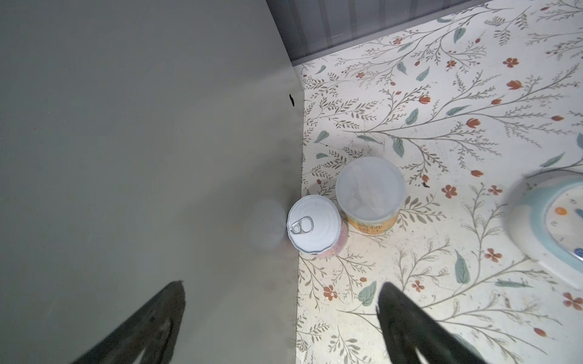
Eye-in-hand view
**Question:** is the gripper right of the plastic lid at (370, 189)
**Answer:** No

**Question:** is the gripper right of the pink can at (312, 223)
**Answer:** No

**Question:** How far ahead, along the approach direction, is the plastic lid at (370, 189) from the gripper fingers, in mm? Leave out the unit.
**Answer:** 142

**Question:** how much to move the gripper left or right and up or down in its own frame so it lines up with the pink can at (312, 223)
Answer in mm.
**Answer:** right 44 and down 87

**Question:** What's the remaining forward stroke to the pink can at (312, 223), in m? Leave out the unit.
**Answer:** 0.156

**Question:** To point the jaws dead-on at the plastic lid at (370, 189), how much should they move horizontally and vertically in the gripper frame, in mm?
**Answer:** right 106 and down 30

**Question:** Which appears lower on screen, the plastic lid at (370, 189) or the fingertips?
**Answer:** The fingertips

